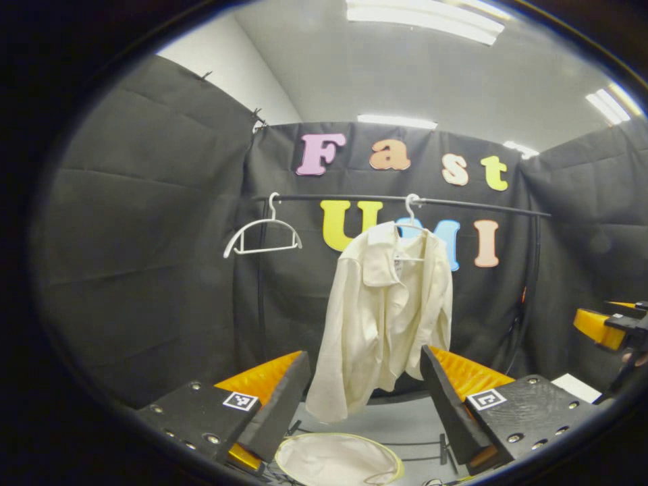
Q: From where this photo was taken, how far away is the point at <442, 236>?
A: Somewhere near 99.5 centimetres.
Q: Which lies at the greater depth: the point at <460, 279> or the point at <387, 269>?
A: The point at <460, 279> is more distant.
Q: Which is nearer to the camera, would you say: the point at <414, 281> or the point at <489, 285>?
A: Looks like the point at <414, 281>.
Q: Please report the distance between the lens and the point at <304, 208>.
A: Its depth is about 121.2 centimetres.
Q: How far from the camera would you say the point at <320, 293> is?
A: About 118.1 centimetres from the camera.
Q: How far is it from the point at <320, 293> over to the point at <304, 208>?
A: Estimated: 55.0 centimetres.
